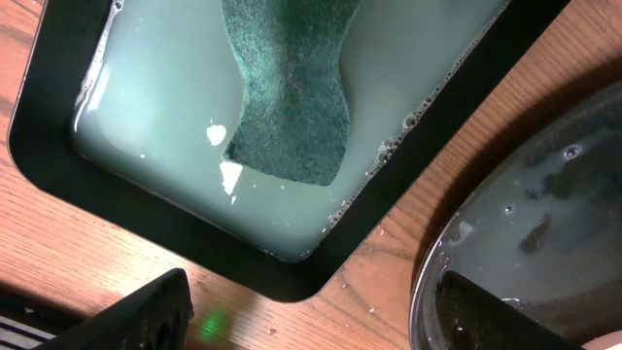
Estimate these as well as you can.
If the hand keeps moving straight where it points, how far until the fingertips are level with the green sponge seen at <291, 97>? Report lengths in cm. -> 9.3 centimeters
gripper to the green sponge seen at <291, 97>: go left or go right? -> left
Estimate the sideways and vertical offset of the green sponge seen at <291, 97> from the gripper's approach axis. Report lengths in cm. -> left by 1.1 centimeters and up by 3.7 centimeters
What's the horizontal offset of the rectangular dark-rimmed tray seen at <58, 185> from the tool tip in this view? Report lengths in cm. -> left by 14.8 centimeters
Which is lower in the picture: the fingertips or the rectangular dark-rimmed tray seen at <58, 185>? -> the fingertips
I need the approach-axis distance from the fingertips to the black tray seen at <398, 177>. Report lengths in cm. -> 9.8 centimeters
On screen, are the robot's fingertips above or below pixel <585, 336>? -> above
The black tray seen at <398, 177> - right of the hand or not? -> yes
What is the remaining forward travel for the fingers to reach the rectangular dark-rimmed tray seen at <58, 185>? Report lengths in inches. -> 3.6 inches
